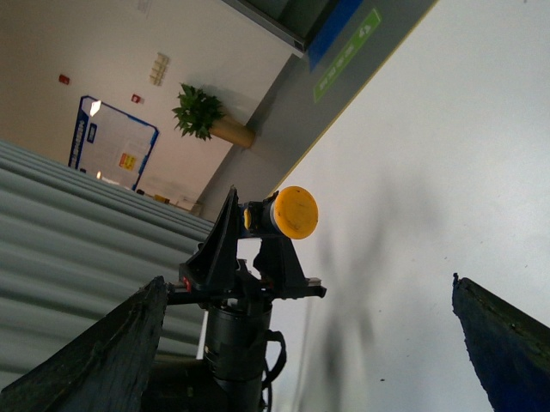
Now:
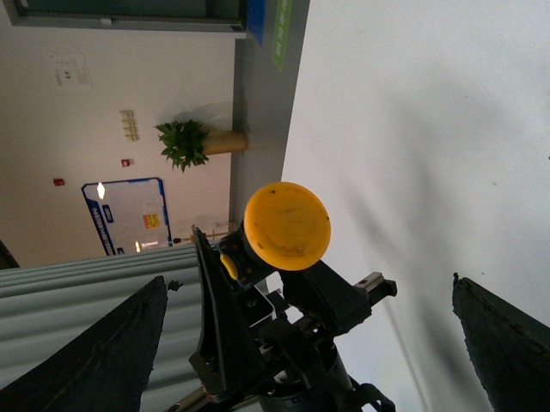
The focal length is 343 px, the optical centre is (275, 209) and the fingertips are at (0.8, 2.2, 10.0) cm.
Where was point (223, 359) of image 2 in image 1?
[214, 268]
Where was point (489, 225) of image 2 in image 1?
[398, 283]
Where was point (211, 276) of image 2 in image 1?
[230, 219]
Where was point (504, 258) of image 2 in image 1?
[396, 306]
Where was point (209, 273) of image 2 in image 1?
[230, 216]
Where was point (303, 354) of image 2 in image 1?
[255, 294]
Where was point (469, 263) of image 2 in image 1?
[376, 303]
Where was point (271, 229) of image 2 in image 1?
[288, 208]
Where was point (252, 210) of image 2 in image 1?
[283, 194]
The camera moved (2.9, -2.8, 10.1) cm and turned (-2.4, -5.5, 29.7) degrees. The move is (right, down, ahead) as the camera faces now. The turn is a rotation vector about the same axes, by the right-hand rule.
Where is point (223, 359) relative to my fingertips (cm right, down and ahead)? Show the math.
Match in image 1: (214, 268)
Lens distortion: small
Without the rotation = (214, 268) rotated by (2.4, 5.5, -29.7) degrees = (279, 267)
Disparity in y = 267 - 359 = -92 px
Pixels from centre = 267 - 209 = 58 px
Depth = (focal length × move down - pixels from centre × move ahead) / disparity = (343 × (-2.8) - 58 × 10.1) / (-92) = (-960.4 - 585.8) / (-92) = -1546.2 / (-92) = 16.8 cm
Right of the camera = (x - centre x) × depth / focal length = (223 - 275) × 16.8 / 343 = -2.5 cm
Down from the camera = (y - centre y) × depth / focal length = (359 - 209) × 16.8 / 343 = 7.3 cm
From the fingertips = (right, down, depth) - fingertips = (-2.5, 7.3, 16.8) - (0.8, 2.2, 10.0) = (-3.3, 5.1, 6.8) cm
Is that point where the fingertips would close? no
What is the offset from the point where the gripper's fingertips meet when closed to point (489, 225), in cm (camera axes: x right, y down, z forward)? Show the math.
Match in image 1: (398, 283)
Lens distortion: small
Without the rotation = (398, 283) rotated by (2.4, 5.5, -29.7) degrees = (453, 190)
Disparity in x = 453 - 489 = -36 px
Pixels from centre = 453 - 275 = 178 px
Depth = (focal length × move right - pixels from centre × move ahead) / disparity = (343 × 2.9 - 178 × 10.1) / (-36) = (994.7 - 1797.8) / (-36) = -803.1 / (-36) = 22.3 cm
Right of the camera = (x - centre x) × depth / focal length = (489 - 275) × 22.3 / 343 = 13.9 cm
Down from the camera = (y - centre y) × depth / focal length = (225 - 209) × 22.3 / 343 = 1.0 cm
From the fingertips = (right, down, depth) - fingertips = (13.9, 1.0, 22.3) - (0.8, 2.2, 10.0) = (13.1, -1.2, 12.3) cm
Is that point where the fingertips would close? no
